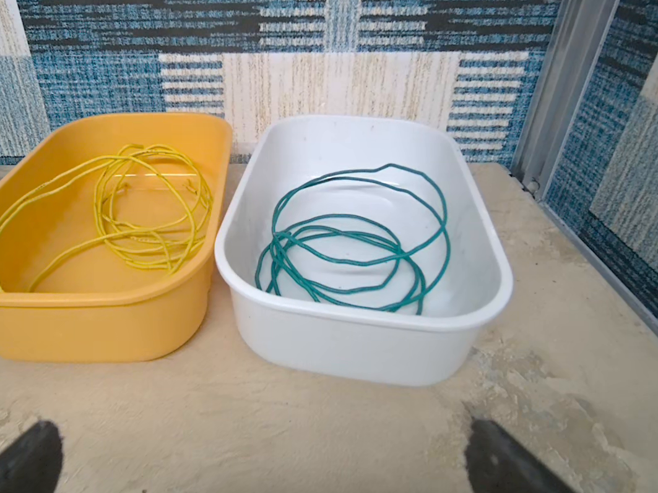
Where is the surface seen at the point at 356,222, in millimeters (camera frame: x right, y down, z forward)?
(21, -20, 375)

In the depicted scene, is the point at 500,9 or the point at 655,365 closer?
the point at 655,365

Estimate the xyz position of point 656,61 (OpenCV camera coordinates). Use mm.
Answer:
(265, -145, 380)

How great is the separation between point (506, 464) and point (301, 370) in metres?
0.179

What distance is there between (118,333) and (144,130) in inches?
9.27

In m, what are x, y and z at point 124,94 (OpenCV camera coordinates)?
(-0.235, -0.163, 0.436)

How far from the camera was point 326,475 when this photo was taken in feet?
0.713

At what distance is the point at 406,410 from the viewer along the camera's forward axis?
9.82 inches

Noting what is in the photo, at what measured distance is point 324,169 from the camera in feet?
1.350

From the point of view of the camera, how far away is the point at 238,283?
8.50 inches

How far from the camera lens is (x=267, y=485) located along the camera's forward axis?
0.686 feet

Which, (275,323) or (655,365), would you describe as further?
(655,365)

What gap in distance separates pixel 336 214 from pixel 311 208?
0.085 ft

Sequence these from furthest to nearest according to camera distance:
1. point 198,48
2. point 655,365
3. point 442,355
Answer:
point 198,48, point 655,365, point 442,355

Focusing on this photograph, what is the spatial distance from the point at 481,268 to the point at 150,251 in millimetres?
231

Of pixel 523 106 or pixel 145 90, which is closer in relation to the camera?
pixel 145 90

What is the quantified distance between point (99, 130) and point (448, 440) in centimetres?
37.1

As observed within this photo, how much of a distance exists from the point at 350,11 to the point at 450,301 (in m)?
0.298

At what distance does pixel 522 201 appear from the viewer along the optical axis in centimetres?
43.2

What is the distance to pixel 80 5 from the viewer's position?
1.256 ft

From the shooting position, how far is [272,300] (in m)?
0.210

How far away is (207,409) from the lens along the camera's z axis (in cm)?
23.4

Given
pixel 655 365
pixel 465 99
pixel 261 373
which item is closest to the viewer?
pixel 261 373
